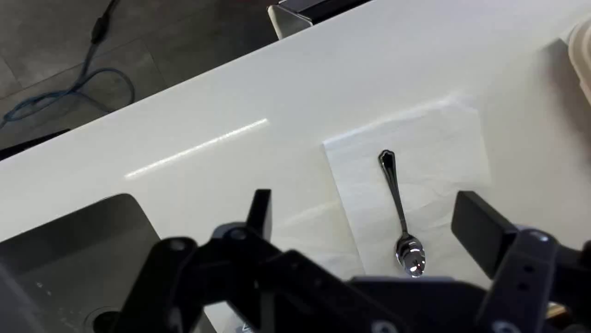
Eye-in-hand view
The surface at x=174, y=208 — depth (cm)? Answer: around 41.3 cm
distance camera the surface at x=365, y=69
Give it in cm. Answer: around 37.3 cm
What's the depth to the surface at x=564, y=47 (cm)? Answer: around 37.3 cm
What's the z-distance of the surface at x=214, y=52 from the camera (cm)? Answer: around 123.1 cm
